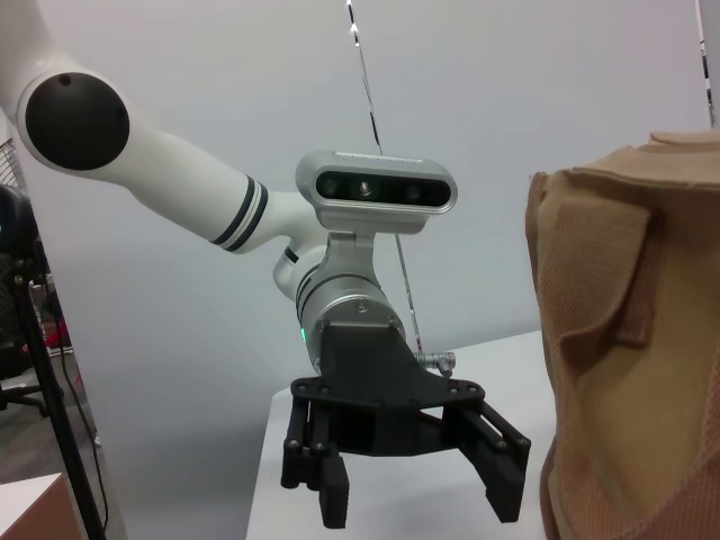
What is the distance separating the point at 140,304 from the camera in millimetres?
842

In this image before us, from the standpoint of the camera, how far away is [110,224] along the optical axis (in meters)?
0.826

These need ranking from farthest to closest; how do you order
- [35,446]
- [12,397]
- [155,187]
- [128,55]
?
1. [12,397]
2. [35,446]
3. [128,55]
4. [155,187]

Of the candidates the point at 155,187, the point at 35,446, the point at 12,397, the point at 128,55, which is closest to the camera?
the point at 155,187

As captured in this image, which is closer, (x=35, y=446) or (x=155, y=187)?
(x=155, y=187)

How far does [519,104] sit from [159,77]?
16.85 inches

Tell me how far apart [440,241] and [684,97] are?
0.344 m

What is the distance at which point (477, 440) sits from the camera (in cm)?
34.5

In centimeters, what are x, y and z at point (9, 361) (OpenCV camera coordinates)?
(-151.6, 38.2, 291.3)

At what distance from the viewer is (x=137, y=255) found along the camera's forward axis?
0.833 metres

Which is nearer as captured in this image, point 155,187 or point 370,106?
point 155,187

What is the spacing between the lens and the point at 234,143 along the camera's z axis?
0.817 meters

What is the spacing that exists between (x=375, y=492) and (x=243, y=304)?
35.3cm

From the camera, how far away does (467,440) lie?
35.3 cm

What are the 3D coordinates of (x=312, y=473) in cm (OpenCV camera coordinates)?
(-2.6, 9.6, 32.5)

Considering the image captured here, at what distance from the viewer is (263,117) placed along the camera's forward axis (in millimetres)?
816

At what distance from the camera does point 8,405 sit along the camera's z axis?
3242mm

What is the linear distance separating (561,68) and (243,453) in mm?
622

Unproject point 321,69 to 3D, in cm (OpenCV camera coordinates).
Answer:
(-5.5, -24.1, 81.3)

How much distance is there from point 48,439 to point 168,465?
6.907 feet

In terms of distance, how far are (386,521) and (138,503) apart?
0.483m

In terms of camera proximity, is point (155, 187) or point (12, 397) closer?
point (155, 187)

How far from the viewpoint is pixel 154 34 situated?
2.588 ft
